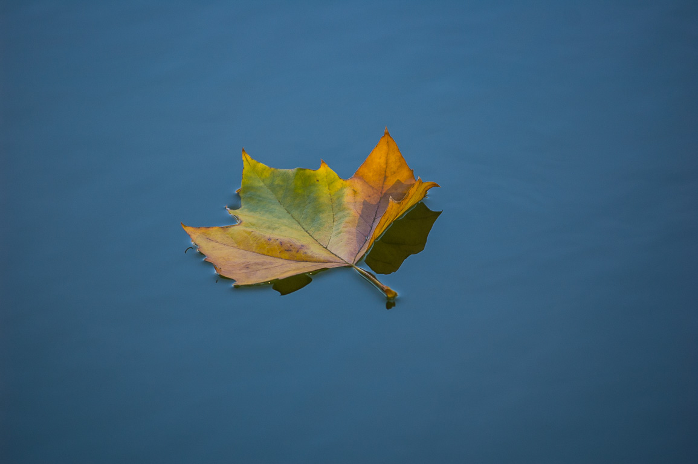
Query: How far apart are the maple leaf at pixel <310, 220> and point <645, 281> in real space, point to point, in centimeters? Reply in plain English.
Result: Looks like 20.4 cm.
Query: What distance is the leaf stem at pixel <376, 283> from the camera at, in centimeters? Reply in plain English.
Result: 50.2 cm from the camera.
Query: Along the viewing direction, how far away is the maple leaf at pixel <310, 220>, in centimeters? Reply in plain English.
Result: I'd estimate 53.1 cm.
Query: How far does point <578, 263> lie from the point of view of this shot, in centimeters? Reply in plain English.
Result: Roughly 51.4 cm.
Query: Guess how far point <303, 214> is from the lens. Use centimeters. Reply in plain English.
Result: Its depth is about 53.3 cm.
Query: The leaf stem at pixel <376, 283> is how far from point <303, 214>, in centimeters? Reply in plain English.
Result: Around 6.9 cm.
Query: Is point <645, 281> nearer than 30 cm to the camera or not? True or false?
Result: false
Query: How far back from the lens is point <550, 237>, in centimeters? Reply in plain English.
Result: It's roughly 53.2 cm from the lens.
